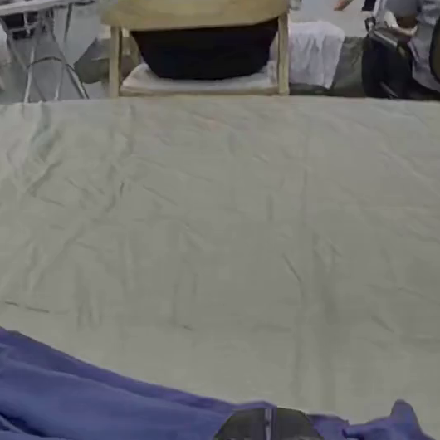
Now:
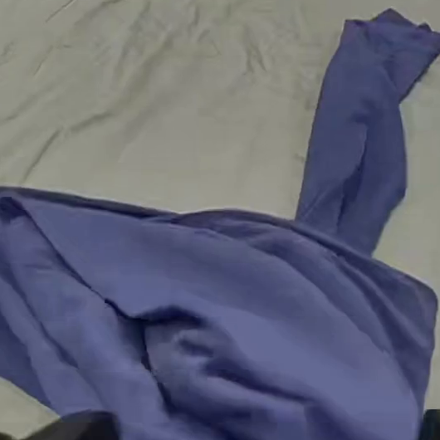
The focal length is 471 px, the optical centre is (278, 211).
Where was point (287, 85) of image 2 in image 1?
[112, 345]
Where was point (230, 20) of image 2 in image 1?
[65, 263]
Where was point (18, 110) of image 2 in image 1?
out of view
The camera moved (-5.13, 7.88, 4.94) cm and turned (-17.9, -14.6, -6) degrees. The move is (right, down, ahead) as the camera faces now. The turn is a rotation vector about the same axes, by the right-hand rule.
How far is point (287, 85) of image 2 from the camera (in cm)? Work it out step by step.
In image 1: (112, 345)
Lens distortion: too large to triangulate
Estimated depth ~ 36.5 cm
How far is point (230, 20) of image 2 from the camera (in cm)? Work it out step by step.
In image 1: (65, 263)
Lens distortion: too large to triangulate
Estimated depth ~ 45.8 cm
